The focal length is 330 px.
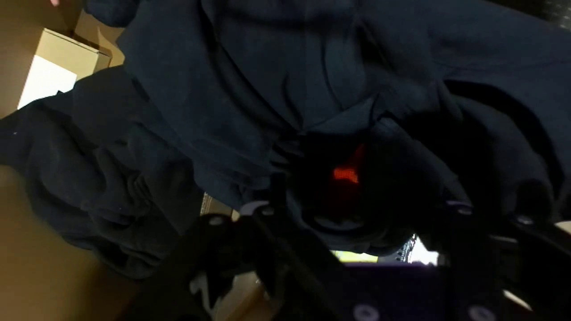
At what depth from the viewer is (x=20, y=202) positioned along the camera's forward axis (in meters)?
0.468

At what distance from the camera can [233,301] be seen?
15.24 inches

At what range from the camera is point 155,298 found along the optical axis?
0.081m

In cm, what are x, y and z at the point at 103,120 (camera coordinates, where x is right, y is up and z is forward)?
(-25.9, 5.7, 46.1)

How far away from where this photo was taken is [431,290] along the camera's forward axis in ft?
0.284

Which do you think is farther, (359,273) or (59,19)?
(59,19)

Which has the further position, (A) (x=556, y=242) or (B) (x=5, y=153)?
(B) (x=5, y=153)

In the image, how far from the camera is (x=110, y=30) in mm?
586

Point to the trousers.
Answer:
(250,89)

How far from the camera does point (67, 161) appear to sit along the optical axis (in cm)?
43.1

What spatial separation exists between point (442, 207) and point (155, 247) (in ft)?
1.158

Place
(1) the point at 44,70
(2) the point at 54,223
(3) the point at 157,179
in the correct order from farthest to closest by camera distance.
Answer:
(1) the point at 44,70 → (2) the point at 54,223 → (3) the point at 157,179

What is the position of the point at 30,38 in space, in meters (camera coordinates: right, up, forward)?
(-0.458, 0.219, 0.583)

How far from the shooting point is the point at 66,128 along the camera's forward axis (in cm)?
47.2

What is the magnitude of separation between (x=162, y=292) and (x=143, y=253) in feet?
1.169

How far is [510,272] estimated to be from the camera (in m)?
0.114

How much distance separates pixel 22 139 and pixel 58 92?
0.129 meters

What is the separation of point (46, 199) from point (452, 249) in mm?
503
